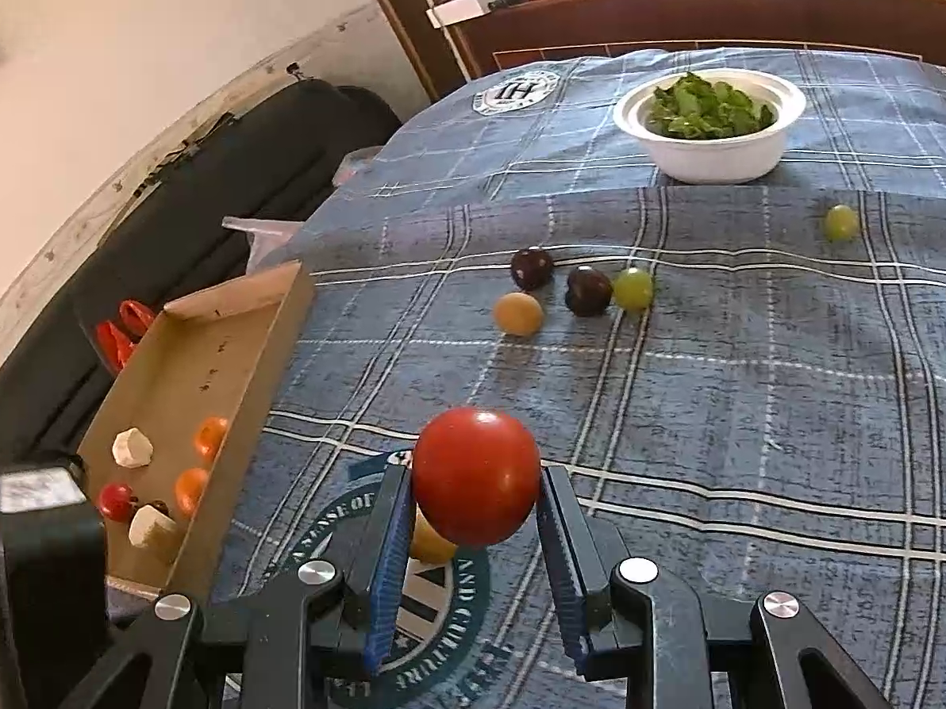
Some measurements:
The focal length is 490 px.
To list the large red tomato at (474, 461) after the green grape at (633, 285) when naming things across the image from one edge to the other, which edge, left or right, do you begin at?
right
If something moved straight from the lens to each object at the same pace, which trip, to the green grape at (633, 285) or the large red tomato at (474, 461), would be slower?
the green grape
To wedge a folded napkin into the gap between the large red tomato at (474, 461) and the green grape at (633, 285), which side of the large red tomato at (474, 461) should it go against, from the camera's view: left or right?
right
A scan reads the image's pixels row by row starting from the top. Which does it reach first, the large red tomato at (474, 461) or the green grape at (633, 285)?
the green grape
